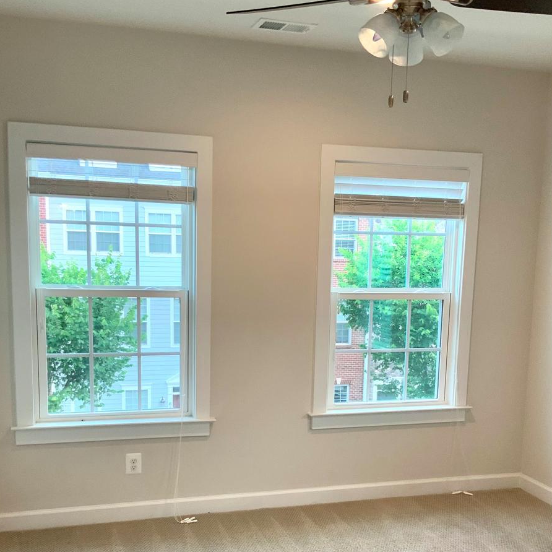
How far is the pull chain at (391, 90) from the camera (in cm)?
265.2
